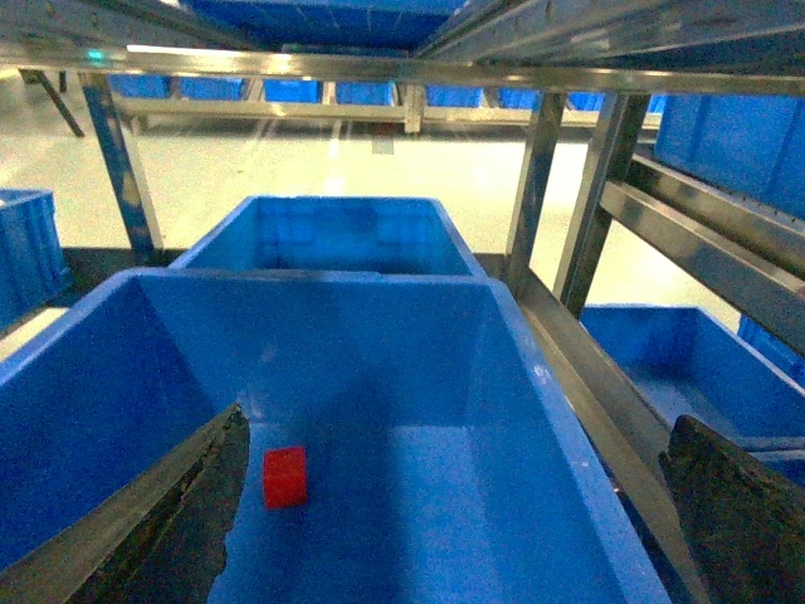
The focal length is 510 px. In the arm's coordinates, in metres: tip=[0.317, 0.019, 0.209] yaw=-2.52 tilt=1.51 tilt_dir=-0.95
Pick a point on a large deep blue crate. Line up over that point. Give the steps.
Large deep blue crate: at (459, 487)
Going straight down, the gripper lands: below the picture
Gap right in the picture ≈ 0.043 m
Gap up in the picture ≈ 0.231 m
Picture right, in the arm's axes = (cos(yaw), sin(yaw)) = (cos(-2.52), sin(-2.52)) = (-0.813, -0.582)
Picture up, in the arm's axes = (-sin(yaw), cos(yaw)) = (0.582, -0.813)
Move = gap right × picture right + gap up × picture up = 0.043 × (-0.813, -0.582) + 0.231 × (0.582, -0.813) = (0.099, -0.213) m
New position = tip + move = (0.317, 0.019) + (0.099, -0.213) = (0.416, -0.194) m
Distance to move = √(0.099² + (-0.213)²) = 0.235 m
Already lined up (within 0.02 m)? 0.235 ≥ 0.02, so no
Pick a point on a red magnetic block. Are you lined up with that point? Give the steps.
Red magnetic block: at (283, 466)
Going straight down, the gripper lands: below the picture
Gap right in the picture ≈ -0.113 m
Gap up in the picture ≈ 0.218 m
Picture right, in the arm's axes = (cos(yaw), sin(yaw)) = (cos(-2.52), sin(-2.52)) = (-0.813, -0.582)
Picture up, in the arm's axes = (-sin(yaw), cos(yaw)) = (0.582, -0.813)
Move = gap right × picture right + gap up × picture up = -0.113 × (-0.813, -0.582) + 0.218 × (0.582, -0.813) = (0.219, -0.111) m
New position = tip + move = (0.317, 0.019) + (0.219, -0.111) = (0.536, -0.092) m
Distance to move = √(0.219² + (-0.111)²) = 0.246 m
Lined up (within 0.02 m)? 0.246 ≥ 0.02, so no
